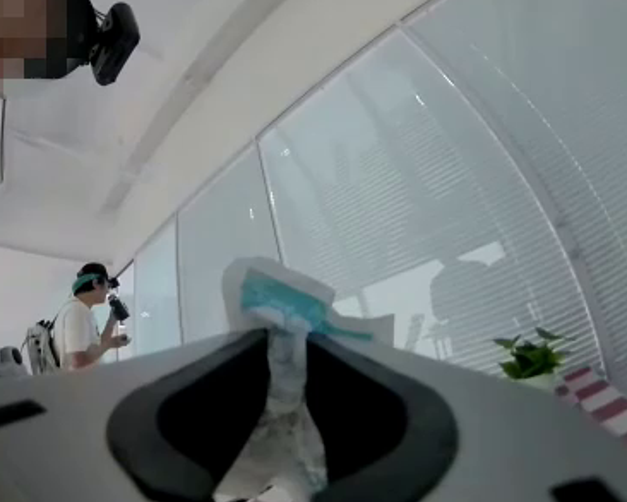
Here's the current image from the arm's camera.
**Camera-to-point (191, 83) range (cm)? Roughly is fine.**
202 centimetres

**does point (175, 158) sit closer to the lens than point (362, 31) does**
no

**Give me the range from the camera to point (459, 355). [cm] Roughly is fine.**
82 centimetres

**Please compute the straight-line distance between point (192, 103) and point (307, 156). [cm] Roughly is fine.**
187 centimetres

**Quick one: depth of point (192, 103) (cm)? Roughly is fine.**
225 centimetres

**What depth does the camera see point (506, 139) at (cm)? Roughly is fine.**
76 centimetres

**Tell me how far into the scene point (307, 156) sits, measured from the camera. [cm] Roughly is fine.**
130 centimetres

